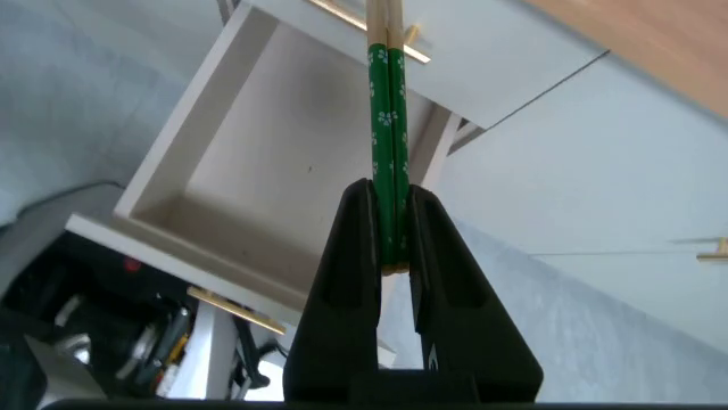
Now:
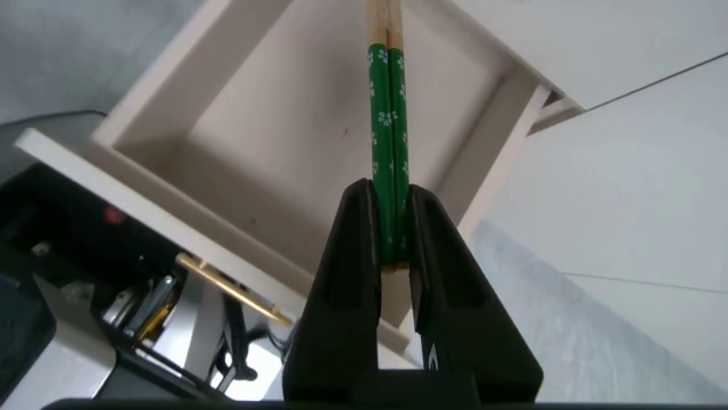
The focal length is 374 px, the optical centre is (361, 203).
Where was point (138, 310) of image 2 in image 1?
[161, 341]
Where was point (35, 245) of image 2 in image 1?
[69, 299]
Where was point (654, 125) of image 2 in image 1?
[543, 133]
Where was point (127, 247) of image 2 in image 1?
[146, 289]
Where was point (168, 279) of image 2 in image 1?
[184, 311]
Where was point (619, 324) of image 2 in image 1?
[595, 293]
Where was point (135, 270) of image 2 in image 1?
[154, 307]
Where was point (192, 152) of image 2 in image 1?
[189, 205]
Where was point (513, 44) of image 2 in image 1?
[423, 88]
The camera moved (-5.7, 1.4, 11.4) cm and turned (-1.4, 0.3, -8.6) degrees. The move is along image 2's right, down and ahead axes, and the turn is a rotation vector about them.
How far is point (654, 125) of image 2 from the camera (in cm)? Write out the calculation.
In image 1: (543, 133)
Lens distortion: small
With the camera's turn undone = (543, 133) rotated by (1.4, -0.3, 8.6) degrees = (550, 152)
Shift in x = 550 - 654 = -104 px
Pixels from centre = 550 - 361 = 189 px
Depth = (focal length * move right - pixels from centre * move ahead) / shift = (374 * (-5.7) - 189 * 11.4) / (-104) = (-2131.8 - 2154.6) / (-104) = -4286.4 / (-104) = 41.2 cm
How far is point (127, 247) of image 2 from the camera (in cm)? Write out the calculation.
In image 1: (146, 289)
Lens distortion: small
With the camera's turn undone = (146, 289) rotated by (1.4, -0.3, 8.6) degrees = (135, 247)
Shift in x = 135 - 127 = 8 px, too small to triangulate
Depth by eye: about 64.1 cm
